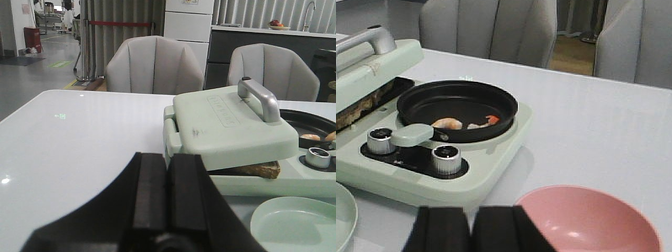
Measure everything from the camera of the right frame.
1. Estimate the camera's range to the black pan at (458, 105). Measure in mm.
609 mm
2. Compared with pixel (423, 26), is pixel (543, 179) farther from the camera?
no
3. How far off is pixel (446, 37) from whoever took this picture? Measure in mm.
1428 mm
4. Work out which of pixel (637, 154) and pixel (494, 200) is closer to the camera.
pixel (494, 200)
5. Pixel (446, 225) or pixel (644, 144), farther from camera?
pixel (644, 144)
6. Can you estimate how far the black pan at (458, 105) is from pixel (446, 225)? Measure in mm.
515 mm
